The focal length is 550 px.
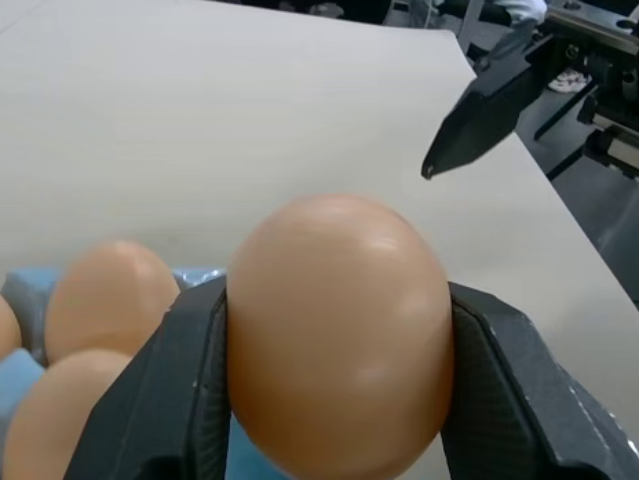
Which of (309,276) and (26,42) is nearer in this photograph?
(309,276)

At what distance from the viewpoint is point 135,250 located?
0.151 meters

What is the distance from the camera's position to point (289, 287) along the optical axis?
8.2 centimetres

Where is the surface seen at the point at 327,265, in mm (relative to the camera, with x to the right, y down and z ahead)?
(1, 4, 82)

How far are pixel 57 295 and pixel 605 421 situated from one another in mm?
131

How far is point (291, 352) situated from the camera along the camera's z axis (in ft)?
0.260

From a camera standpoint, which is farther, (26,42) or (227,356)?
(26,42)

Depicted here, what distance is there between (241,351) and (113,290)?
71mm

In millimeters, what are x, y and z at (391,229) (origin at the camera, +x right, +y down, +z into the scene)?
(12, -2, 89)

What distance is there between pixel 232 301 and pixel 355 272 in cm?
2.1

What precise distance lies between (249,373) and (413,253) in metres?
0.032

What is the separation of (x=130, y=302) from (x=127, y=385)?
77 mm

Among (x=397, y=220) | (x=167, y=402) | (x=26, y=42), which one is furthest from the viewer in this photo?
(x=26, y=42)

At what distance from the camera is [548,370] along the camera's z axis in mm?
71

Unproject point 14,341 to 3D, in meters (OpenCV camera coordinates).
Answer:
(-0.086, 0.029, 0.147)

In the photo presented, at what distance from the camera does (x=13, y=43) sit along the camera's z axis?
0.406 m

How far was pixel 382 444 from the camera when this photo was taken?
0.079 metres

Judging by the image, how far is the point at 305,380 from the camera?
0.078 m

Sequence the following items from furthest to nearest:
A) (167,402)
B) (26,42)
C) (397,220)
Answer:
(26,42), (397,220), (167,402)

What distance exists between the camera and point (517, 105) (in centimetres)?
19.6

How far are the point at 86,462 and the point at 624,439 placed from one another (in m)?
0.063

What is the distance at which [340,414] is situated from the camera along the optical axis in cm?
7.7
